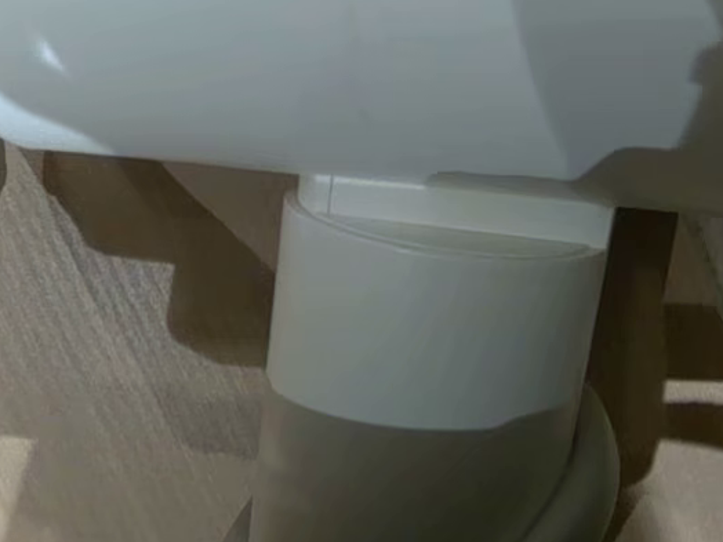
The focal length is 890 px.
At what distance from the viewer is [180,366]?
0.501 feet

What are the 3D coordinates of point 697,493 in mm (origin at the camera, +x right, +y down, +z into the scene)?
(55, 36, 157)

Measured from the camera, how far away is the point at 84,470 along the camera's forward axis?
159 millimetres

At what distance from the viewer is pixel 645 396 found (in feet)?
0.493

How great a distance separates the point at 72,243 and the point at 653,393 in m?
0.098

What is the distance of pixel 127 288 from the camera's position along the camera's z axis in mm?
147

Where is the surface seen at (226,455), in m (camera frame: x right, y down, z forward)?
(-0.024, 0.033, 0.159)

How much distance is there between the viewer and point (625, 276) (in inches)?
5.55

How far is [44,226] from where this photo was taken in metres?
0.143

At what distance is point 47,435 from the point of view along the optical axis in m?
0.157

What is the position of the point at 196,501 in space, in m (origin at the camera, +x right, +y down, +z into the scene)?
(-0.030, 0.041, 0.163)

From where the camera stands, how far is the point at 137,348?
0.151 metres

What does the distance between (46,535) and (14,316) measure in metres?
0.044

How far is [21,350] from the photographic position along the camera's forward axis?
0.494 feet
